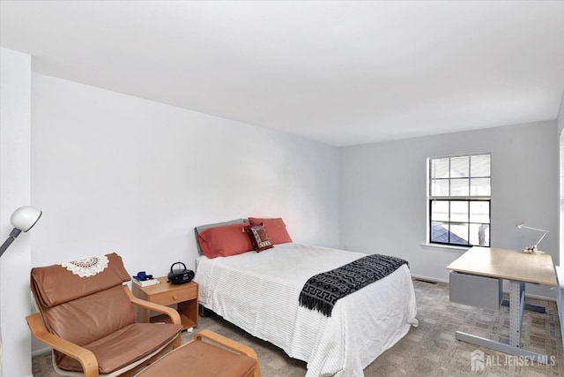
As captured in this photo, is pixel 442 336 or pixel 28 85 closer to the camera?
pixel 28 85

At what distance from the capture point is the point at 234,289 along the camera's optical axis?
9.73 feet

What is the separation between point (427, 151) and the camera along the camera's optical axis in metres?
5.02

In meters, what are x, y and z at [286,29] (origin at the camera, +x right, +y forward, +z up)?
(0.03, 1.85, 0.99)

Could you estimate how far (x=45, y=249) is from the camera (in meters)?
2.62

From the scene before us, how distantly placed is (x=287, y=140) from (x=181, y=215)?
2250 millimetres

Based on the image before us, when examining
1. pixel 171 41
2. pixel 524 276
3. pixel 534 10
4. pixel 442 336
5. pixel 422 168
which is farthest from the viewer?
pixel 422 168

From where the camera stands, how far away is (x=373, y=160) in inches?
224

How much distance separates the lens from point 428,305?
378 cm

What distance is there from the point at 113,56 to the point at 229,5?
1.17 metres

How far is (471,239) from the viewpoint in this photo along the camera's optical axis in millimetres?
4711

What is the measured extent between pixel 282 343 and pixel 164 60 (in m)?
2.47

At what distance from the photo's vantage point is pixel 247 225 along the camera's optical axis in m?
3.95

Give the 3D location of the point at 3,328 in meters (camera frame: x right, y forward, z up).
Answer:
(-2.00, 2.13, -1.01)

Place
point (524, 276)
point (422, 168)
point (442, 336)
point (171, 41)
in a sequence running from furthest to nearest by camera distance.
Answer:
point (422, 168)
point (442, 336)
point (524, 276)
point (171, 41)

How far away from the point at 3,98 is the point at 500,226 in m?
5.81

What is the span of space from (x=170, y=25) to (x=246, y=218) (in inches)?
114

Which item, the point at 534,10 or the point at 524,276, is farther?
the point at 524,276

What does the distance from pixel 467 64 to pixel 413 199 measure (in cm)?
321

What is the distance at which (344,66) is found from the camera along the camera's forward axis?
2373 millimetres

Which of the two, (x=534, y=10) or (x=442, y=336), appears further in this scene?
(x=442, y=336)

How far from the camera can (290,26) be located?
1816 mm

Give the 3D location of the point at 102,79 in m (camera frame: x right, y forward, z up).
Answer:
(-1.64, 2.72, 0.99)
